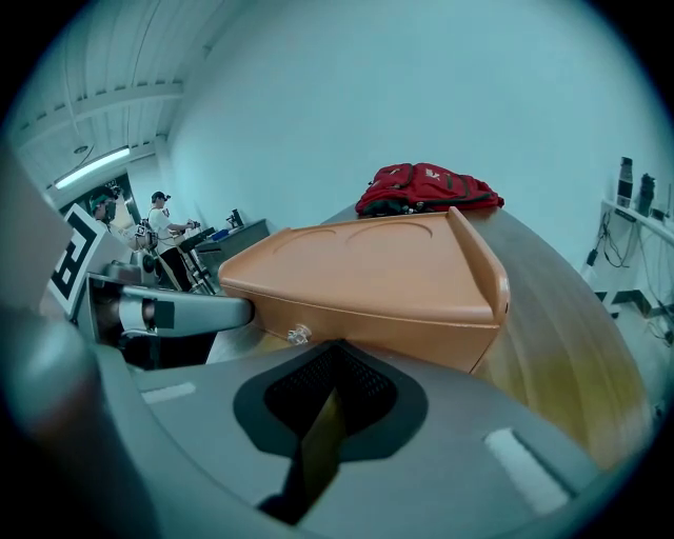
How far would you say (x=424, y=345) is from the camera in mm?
80

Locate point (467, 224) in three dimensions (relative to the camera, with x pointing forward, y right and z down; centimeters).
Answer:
(10.6, 10.5, -3.4)

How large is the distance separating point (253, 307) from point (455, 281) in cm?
15.9

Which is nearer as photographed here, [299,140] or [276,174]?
[299,140]

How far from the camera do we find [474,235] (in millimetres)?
94

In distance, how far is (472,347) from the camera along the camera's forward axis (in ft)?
0.219

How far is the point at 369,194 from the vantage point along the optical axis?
0.504 metres

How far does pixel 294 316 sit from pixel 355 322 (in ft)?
0.160

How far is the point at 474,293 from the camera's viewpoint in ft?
0.231

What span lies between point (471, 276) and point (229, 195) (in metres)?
1.882

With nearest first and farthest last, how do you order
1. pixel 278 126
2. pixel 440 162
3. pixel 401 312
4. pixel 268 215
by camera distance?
pixel 401 312 < pixel 440 162 < pixel 278 126 < pixel 268 215

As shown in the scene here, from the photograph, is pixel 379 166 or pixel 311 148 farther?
pixel 311 148

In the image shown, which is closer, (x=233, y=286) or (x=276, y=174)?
(x=233, y=286)

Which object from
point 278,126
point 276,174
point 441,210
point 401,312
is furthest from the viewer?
point 276,174

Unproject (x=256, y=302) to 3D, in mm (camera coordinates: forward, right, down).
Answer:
(131, -73, 32)

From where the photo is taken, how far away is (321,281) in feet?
0.370

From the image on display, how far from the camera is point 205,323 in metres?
0.091

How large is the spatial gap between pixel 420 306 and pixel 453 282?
0.028m

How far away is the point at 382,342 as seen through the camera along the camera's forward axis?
9.4cm

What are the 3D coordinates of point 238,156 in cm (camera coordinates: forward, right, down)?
(104.3, -82.6, -92.0)

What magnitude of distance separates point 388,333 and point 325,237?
119 mm

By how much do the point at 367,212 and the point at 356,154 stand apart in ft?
1.706

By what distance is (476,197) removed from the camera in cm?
34.2
